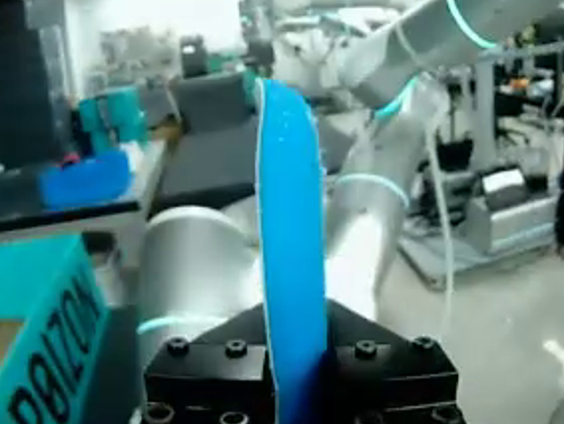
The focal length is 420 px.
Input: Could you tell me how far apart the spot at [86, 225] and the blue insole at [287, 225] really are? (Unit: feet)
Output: 4.4 ft
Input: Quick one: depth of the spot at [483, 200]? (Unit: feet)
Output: 6.0 ft
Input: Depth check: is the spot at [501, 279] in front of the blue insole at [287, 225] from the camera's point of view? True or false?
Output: false
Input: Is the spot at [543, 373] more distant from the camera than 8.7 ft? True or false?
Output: false
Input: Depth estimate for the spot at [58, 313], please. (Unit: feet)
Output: 1.6 ft
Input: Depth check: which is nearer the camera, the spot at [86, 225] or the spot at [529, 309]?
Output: the spot at [86, 225]
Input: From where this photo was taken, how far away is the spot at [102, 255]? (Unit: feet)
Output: 5.4 ft
